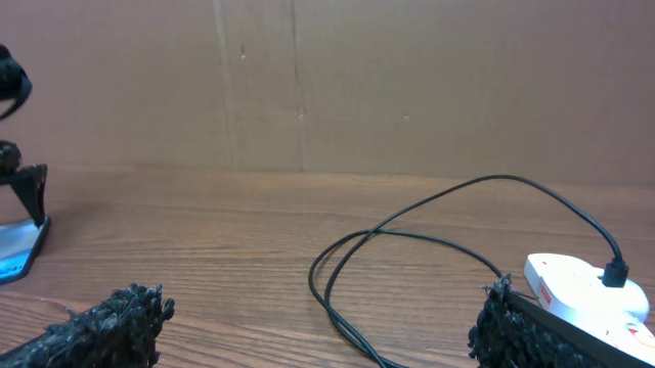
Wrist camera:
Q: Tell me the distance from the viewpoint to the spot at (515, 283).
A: approx. 35.4 centimetres
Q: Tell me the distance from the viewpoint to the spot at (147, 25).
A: approx. 60.6 centimetres
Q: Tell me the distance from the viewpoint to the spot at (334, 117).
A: approx. 60.9 centimetres
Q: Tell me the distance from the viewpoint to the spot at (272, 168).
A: approx. 67.4 centimetres
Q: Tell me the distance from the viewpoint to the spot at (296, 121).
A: approx. 62.5 centimetres
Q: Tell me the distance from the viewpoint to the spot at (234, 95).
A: approx. 62.8 centimetres
